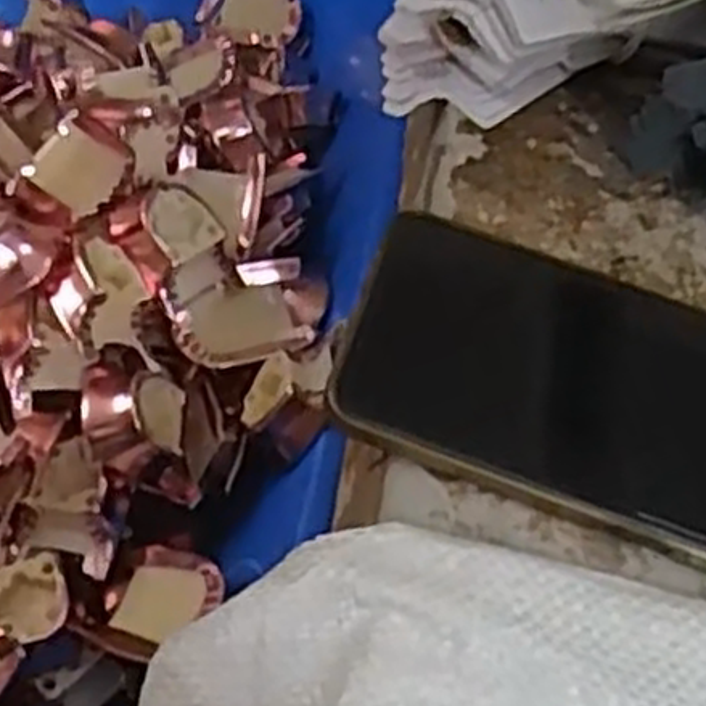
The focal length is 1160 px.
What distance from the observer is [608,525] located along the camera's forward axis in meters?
0.318

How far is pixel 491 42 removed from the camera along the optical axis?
38.9 centimetres

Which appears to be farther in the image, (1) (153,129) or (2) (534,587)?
(1) (153,129)

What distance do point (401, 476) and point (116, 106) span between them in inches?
7.92

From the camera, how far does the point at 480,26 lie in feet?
1.268

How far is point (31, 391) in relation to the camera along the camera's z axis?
414 mm

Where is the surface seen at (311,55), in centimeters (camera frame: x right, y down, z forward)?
(-2.5, -18.0, 69.0)

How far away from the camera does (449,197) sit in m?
0.378

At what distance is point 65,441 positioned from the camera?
1.418ft

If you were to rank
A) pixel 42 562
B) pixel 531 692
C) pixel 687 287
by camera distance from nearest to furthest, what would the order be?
pixel 531 692
pixel 687 287
pixel 42 562

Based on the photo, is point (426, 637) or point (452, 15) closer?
point (426, 637)

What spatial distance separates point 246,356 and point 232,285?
3.1cm

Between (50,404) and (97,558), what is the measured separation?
5.8 centimetres

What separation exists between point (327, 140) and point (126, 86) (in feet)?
0.492

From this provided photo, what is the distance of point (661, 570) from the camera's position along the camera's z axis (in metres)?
0.320

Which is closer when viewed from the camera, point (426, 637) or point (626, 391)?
point (426, 637)

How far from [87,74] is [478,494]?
0.253 metres

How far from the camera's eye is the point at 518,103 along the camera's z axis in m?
0.402

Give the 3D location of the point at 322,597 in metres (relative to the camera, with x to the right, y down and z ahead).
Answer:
(-0.008, 0.061, 0.302)

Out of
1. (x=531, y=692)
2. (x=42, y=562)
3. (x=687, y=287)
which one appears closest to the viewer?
(x=531, y=692)

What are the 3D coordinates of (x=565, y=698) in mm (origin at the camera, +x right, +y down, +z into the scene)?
(50, 82, 292)

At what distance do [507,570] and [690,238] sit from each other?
0.454 ft

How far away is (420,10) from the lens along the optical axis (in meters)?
0.385
